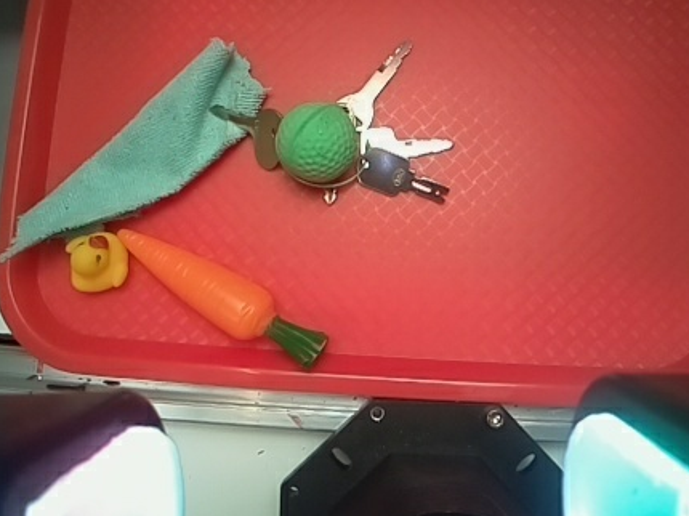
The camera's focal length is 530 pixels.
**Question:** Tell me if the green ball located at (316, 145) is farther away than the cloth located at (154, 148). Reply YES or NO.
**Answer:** NO

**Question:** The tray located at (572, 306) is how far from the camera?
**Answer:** It's roughly 0.286 metres from the lens.

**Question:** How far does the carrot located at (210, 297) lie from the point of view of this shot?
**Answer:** Around 0.280 metres.

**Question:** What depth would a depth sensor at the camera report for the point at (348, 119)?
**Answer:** That's 0.266 metres.

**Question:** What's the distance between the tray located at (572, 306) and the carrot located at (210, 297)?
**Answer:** Roughly 0.196 metres.

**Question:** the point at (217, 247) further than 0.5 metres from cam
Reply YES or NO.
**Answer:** NO

